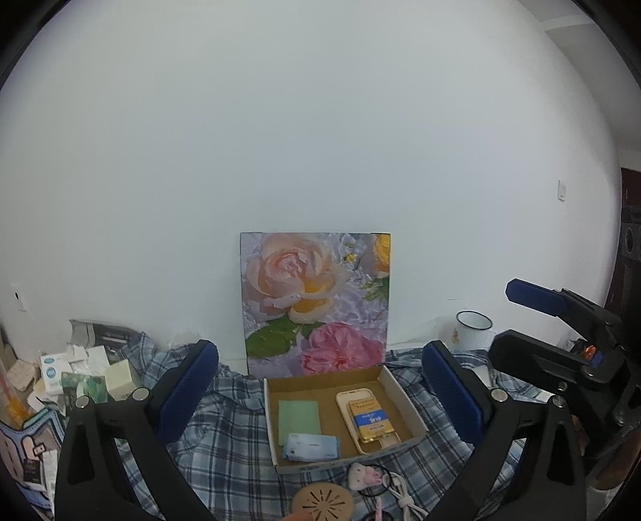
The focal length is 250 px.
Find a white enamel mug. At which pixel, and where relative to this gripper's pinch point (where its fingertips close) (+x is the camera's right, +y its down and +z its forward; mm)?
(473,328), offset (366, 104, 366)

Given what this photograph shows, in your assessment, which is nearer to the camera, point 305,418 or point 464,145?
point 305,418

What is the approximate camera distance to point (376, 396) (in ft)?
1.382

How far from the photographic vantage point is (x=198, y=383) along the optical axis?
0.085m

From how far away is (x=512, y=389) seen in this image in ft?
1.233

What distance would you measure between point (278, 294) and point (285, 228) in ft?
0.415

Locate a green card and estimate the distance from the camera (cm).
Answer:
[299,417], 36.0 cm

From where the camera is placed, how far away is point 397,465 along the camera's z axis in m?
0.274

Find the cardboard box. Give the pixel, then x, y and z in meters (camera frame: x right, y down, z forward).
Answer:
(402, 397), at (0.147, 0.229, 0.386)

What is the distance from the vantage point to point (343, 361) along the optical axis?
0.488m

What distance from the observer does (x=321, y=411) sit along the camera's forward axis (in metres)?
0.383

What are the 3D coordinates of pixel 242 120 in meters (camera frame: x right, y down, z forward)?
(-0.147, -0.284, 0.387)

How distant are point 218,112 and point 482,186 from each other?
25.73 inches

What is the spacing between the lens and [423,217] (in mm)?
518

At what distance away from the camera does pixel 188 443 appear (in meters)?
0.271

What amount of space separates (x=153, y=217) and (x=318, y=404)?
475mm

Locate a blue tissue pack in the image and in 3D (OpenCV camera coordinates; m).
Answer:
(310, 446), at (-0.014, 0.252, 0.288)

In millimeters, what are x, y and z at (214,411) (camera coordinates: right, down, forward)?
(-180, 239, 341)

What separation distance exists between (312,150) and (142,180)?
347 millimetres

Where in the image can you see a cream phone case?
(382, 445)

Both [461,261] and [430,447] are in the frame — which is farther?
[461,261]

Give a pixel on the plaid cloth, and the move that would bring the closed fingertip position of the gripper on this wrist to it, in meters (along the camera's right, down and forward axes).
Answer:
[228, 440], offset (-0.140, 0.226, 0.162)

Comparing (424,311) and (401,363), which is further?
(424,311)
